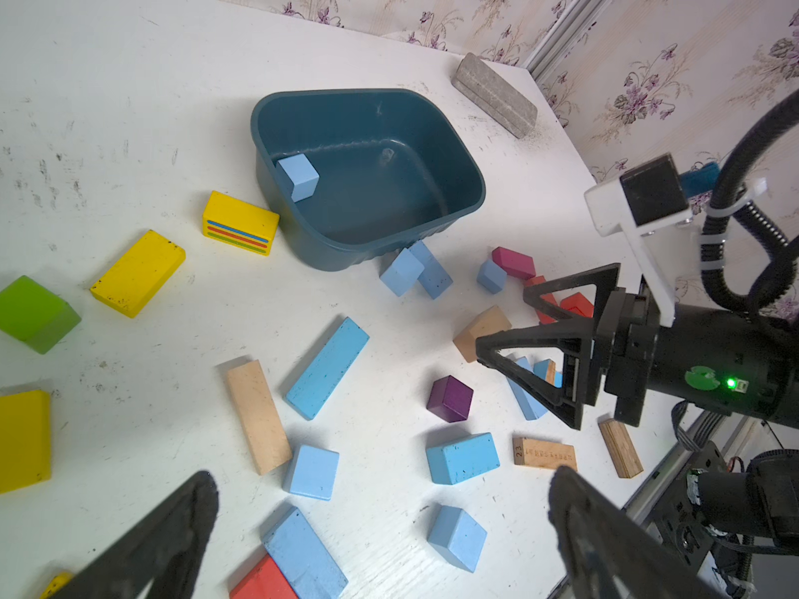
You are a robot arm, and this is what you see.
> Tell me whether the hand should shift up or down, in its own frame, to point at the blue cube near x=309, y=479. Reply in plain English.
In the tool frame, pointing straight at the blue cube near x=309, y=479 requires the gripper to move down.
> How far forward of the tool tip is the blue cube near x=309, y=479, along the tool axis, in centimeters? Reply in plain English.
The approach depth from the fingertips to the blue cube near x=309, y=479 is about 9.4 cm.
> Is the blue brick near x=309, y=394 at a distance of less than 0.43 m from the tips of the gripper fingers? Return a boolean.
True
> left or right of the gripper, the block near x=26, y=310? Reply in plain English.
Compared with the jaws, the block near x=26, y=310 is off to the left.
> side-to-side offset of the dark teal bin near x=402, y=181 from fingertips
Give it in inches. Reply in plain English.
Seen from the wrist camera, the dark teal bin near x=402, y=181 is offset from the fingertips by 0.9 in to the right.
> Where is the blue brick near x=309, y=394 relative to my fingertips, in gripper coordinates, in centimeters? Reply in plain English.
In the end effector's own frame, reaching the blue brick near x=309, y=394 takes a move of 6.1 cm to the left, 10.2 cm down and 14.6 cm forward.
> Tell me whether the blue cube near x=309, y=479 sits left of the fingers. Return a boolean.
True
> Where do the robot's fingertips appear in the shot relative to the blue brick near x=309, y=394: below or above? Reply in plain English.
The robot's fingertips appear below the blue brick near x=309, y=394 in the shot.
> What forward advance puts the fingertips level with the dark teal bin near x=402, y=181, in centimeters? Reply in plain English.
The fingertips would draw level with the dark teal bin near x=402, y=181 after a forward move of 38.1 cm.
